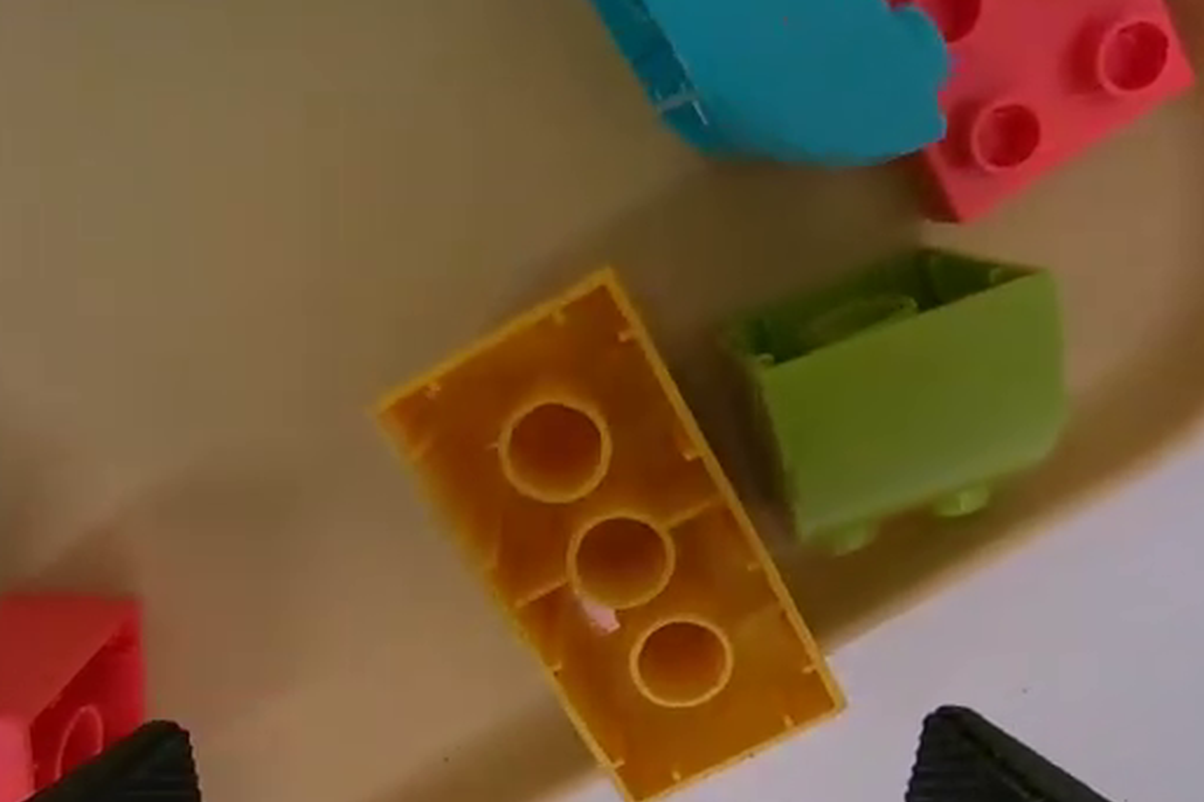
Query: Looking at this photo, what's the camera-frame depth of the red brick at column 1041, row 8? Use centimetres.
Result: Approximately 10.6 cm.
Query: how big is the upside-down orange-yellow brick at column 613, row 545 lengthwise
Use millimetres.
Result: Approximately 64 mm.
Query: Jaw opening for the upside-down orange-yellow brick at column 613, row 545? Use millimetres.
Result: Approximately 32 mm.
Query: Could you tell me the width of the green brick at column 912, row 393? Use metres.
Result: Approximately 0.033 m.
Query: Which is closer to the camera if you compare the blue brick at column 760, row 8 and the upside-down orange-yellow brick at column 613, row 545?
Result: The blue brick.
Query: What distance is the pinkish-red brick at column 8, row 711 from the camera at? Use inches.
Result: Approximately 4.3 in.
